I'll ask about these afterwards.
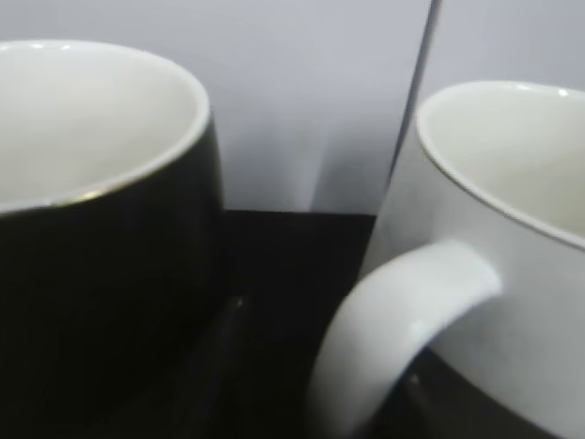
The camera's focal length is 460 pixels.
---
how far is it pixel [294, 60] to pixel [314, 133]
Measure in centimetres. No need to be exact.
About 4 cm
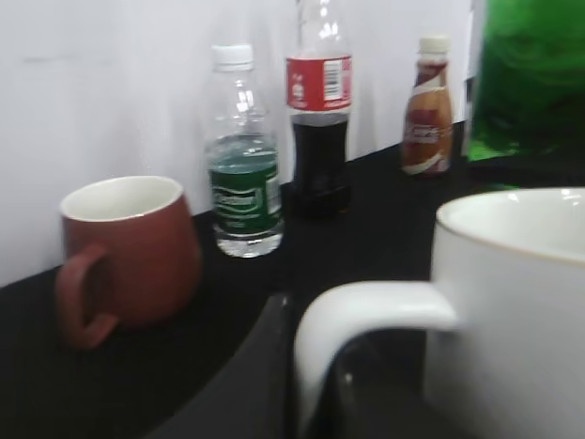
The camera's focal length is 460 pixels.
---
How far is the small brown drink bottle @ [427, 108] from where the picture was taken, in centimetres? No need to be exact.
About 25 cm
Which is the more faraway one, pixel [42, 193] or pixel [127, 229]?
Pixel [42, 193]
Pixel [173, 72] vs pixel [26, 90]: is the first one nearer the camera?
No
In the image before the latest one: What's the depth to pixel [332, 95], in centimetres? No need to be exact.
About 21 cm
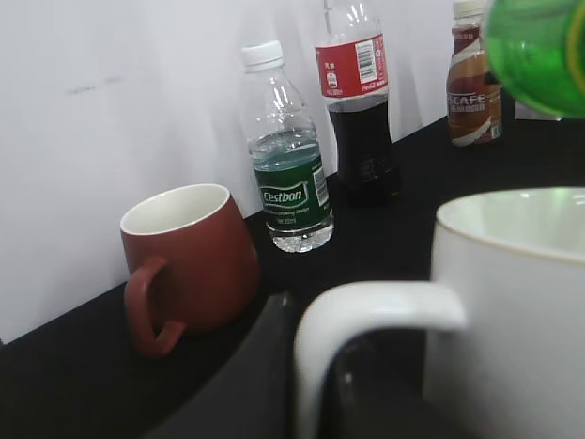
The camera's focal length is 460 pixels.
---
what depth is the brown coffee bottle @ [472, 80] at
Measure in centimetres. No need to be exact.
About 24 cm
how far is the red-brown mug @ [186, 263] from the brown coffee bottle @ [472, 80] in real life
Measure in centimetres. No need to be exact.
About 18 cm
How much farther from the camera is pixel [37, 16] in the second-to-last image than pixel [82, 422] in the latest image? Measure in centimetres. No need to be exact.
4 cm
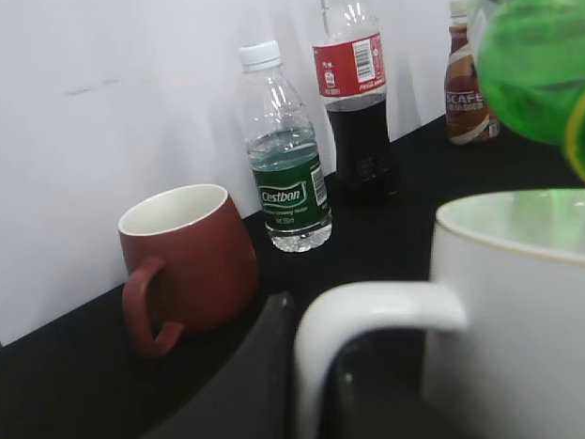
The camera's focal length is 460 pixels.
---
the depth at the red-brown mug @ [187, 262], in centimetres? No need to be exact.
About 16 cm
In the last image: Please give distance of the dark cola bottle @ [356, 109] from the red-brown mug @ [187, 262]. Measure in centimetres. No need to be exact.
About 11 cm
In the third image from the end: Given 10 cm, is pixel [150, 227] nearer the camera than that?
No
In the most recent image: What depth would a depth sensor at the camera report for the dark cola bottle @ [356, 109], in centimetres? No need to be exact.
About 22 cm
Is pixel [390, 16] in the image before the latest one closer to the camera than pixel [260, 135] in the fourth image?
No
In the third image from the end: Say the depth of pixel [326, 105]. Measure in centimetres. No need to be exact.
About 22 cm
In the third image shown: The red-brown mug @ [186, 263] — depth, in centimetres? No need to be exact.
About 16 cm
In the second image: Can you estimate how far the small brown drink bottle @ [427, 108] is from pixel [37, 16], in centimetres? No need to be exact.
About 19 cm
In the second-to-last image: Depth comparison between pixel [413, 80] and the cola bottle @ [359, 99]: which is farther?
Pixel [413, 80]
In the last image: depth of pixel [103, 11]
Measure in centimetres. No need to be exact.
About 20 cm
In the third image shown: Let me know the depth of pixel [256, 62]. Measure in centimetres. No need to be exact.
About 19 cm
